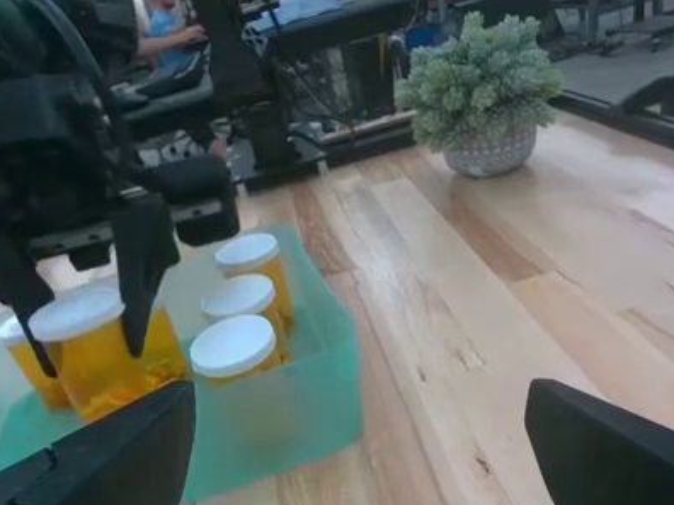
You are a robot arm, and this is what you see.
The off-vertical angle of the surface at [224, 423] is 9 deg.
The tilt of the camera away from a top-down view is 64 deg.
